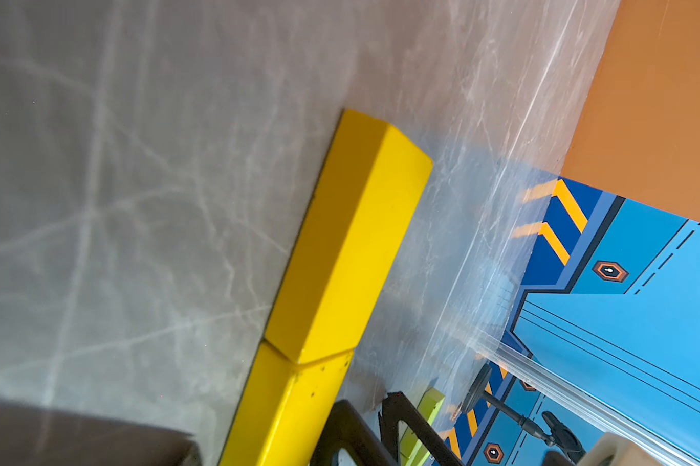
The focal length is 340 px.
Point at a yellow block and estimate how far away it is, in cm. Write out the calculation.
Location: (376, 168)
Edges: (303, 362), (392, 127)
Size in pixels = √((392 - 303)² + (362 - 127)²) = 251 px
Real size ≈ 5.9 cm
Distance = focal length × real size / size in pixels = 340 × 5.9 / 251 = 8.0 cm
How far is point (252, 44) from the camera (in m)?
0.059
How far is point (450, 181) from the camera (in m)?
0.154
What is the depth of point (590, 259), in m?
0.517
